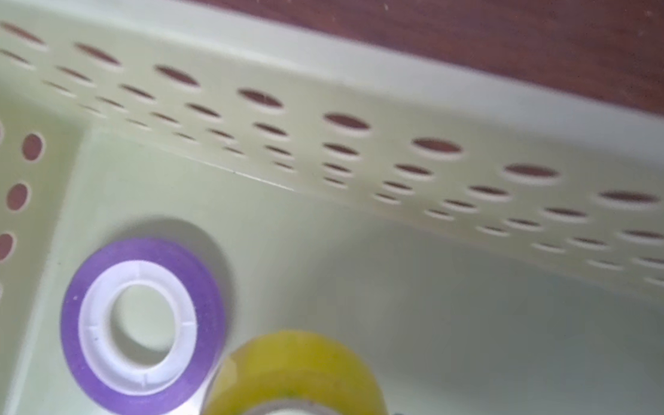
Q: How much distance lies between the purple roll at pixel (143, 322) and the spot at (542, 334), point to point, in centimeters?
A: 13.3 centimeters
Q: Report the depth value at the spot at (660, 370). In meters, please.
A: 0.143 meters
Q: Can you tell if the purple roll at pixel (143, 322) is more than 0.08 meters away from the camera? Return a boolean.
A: true
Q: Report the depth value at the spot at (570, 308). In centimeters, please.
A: 14.3 centimeters
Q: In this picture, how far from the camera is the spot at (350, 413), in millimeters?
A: 79 millimeters
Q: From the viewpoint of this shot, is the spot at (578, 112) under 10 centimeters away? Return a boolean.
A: true
